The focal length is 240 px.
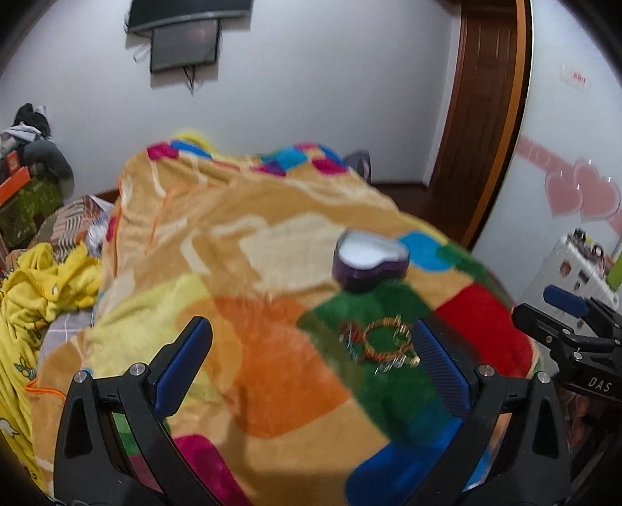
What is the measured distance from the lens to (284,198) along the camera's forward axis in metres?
0.415

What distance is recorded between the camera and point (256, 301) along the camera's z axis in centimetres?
25.2

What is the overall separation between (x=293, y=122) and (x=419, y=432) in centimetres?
161.3

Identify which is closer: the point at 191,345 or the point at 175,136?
the point at 191,345

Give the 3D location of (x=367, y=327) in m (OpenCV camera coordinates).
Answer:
(0.057, 0.078, 0.234)

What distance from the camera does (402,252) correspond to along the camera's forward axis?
0.964ft

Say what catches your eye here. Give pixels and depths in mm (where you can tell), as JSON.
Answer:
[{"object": "chain", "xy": [383, 345]}, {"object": "purple heart-shaped box", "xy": [369, 265], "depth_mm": 266}]

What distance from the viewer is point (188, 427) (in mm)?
131

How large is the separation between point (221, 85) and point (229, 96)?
0.303 feet

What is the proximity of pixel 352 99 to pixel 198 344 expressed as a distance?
1.754 m

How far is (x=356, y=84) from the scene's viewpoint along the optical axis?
1350mm

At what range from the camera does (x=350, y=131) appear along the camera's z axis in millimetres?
1580

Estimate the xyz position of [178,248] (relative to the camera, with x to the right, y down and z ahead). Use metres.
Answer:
(-0.191, -0.004, 0.307)

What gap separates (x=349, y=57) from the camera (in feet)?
3.938

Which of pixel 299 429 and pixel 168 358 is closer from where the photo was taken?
pixel 168 358

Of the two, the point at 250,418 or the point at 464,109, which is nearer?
the point at 250,418

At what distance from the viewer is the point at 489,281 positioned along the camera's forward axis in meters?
0.306

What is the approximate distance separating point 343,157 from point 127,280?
5.543ft
